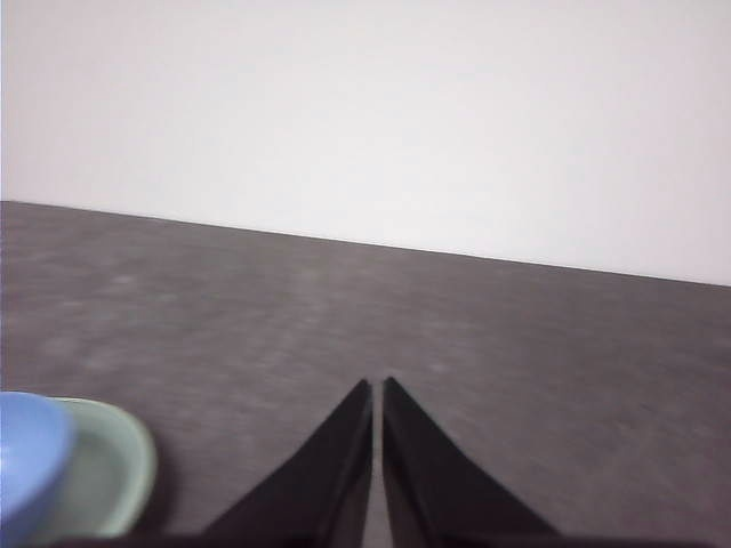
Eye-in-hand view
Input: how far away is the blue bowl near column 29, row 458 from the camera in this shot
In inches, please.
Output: 14.3 inches.
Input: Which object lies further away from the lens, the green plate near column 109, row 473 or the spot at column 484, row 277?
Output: I think the spot at column 484, row 277.
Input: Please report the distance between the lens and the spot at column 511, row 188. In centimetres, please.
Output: 70.2 centimetres.
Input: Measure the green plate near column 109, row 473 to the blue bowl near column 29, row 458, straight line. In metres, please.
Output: That's roughly 0.055 metres.
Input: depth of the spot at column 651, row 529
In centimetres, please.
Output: Maybe 35.4 centimetres.
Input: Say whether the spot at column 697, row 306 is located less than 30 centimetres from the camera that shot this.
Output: Nope.
